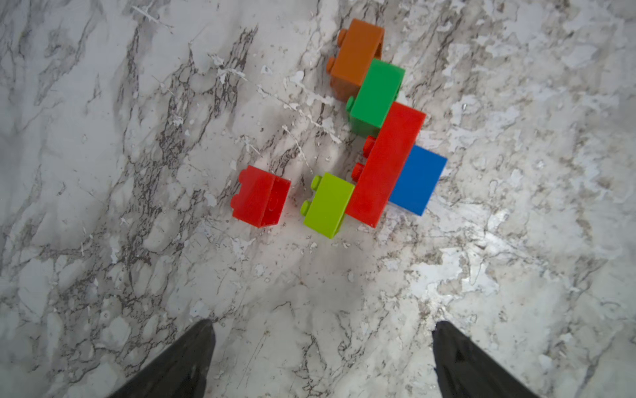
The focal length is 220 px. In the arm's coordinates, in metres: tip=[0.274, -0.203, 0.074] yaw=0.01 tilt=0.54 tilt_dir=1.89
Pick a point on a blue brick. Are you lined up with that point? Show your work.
Blue brick: at (425, 165)
Going straight down, the gripper lands at: (337, 283)
Gap right in the picture ≈ 0.051 m
Gap up in the picture ≈ 0.070 m
Picture right, in the arm's axes = (cos(yaw), sin(yaw)) = (cos(0.01), sin(0.01)) = (1.000, 0.010)
Picture up, in the arm's axes = (-sin(yaw), cos(yaw)) = (-0.010, 1.000)
Move = gap right × picture right + gap up × picture up = 0.051 × (1.000, 0.010) + 0.070 × (-0.010, 1.000) = (0.050, 0.071) m
Goal = tip + move = (0.274, -0.203) + (0.050, 0.071) = (0.324, -0.132) m
Distance to move = √(0.050² + 0.071²) = 0.087 m
Lined up (within 0.02 m)? 0.087 ≥ 0.02, so no
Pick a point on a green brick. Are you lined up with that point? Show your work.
Green brick: at (323, 212)
Going straight down, the gripper lands at: (337, 283)
Gap right in the picture ≈ -0.005 m
Gap up in the picture ≈ 0.047 m
Picture right, in the arm's axes = (cos(yaw), sin(yaw)) = (cos(0.01), sin(0.01)) = (1.000, 0.010)
Picture up, in the arm's axes = (-sin(yaw), cos(yaw)) = (-0.010, 1.000)
Move = gap right × picture right + gap up × picture up = -0.005 × (1.000, 0.010) + 0.047 × (-0.010, 1.000) = (-0.005, 0.047) m
Goal = tip + move = (0.274, -0.203) + (-0.005, 0.047) = (0.269, -0.156) m
Distance to move = √((-0.005)² + 0.047²) = 0.047 m
Lined up (within 0.02 m)? 0.047 ≥ 0.02, so no
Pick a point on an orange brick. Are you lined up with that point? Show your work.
Orange brick: at (361, 40)
Going straight down, the gripper lands at: (337, 283)
Gap right in the picture ≈ 0.017 m
Gap up in the picture ≈ 0.136 m
Picture right, in the arm's axes = (cos(yaw), sin(yaw)) = (cos(0.01), sin(0.01)) = (1.000, 0.010)
Picture up, in the arm's axes = (-sin(yaw), cos(yaw)) = (-0.010, 1.000)
Move = gap right × picture right + gap up × picture up = 0.017 × (1.000, 0.010) + 0.136 × (-0.010, 1.000) = (0.016, 0.136) m
Goal = tip + move = (0.274, -0.203) + (0.016, 0.136) = (0.290, -0.067) m
Distance to move = √(0.016² + 0.136²) = 0.137 m
Lined up (within 0.02 m)? 0.137 ≥ 0.02, so no
